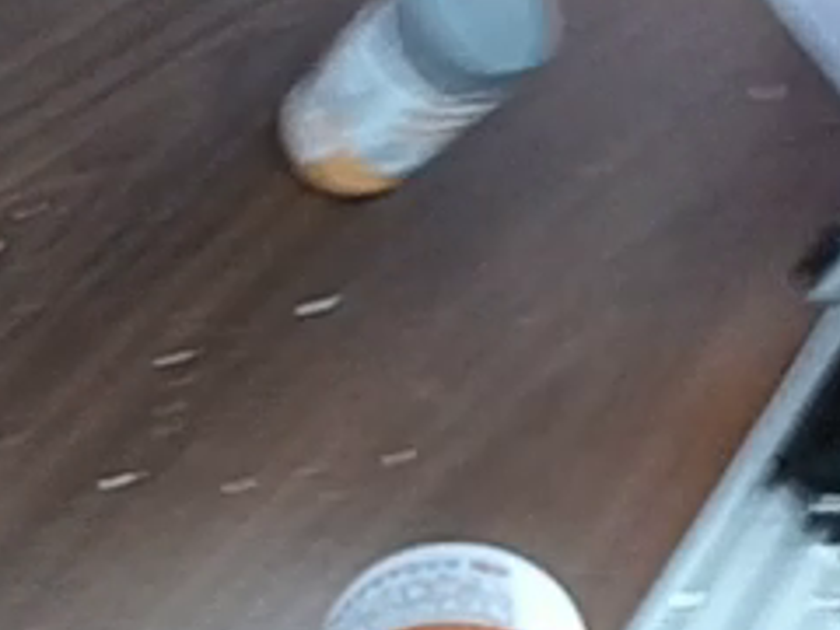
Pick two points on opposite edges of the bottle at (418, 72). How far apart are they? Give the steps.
Physical size ~ 5.4 cm
Edges: (360, 14), (471, 125)
Size in the image = sqrt((471 - 360)**2 + (125 - 14)**2) = 157 px
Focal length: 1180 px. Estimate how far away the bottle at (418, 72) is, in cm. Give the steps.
Depth = focal length * physical size / size in the image = 1180 * 5.4 / 157 = 40.6 cm
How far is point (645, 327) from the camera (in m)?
0.521
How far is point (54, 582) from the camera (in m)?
0.361
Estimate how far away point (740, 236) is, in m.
0.571
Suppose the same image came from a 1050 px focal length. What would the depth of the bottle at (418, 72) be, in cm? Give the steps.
Depth = focal length * physical size / size in the image = 1050 * 5.4 / 157 = 36.1 cm
